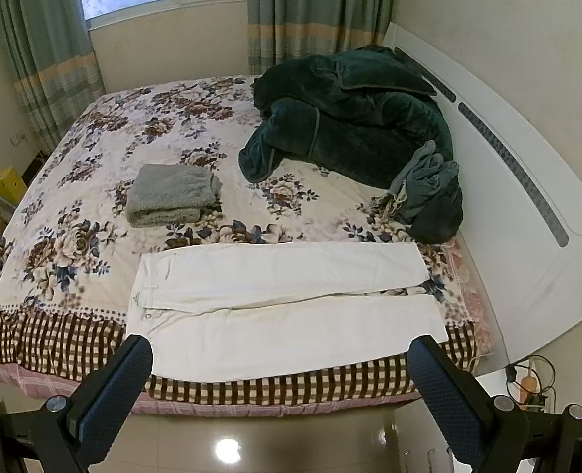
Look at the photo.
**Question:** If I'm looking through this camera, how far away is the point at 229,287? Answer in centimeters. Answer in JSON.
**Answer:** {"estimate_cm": 79.5}

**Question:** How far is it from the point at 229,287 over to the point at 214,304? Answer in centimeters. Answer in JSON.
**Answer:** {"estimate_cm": 6.3}

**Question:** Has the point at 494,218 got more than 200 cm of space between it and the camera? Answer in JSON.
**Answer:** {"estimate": false}

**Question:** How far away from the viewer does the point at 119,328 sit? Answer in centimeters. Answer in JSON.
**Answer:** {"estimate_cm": 68.6}

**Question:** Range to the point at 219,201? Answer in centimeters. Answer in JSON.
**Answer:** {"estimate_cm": 101.3}

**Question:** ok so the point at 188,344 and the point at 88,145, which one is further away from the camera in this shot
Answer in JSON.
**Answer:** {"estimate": "point at 88,145"}

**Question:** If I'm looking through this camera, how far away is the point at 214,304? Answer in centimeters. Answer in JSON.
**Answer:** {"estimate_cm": 75.8}

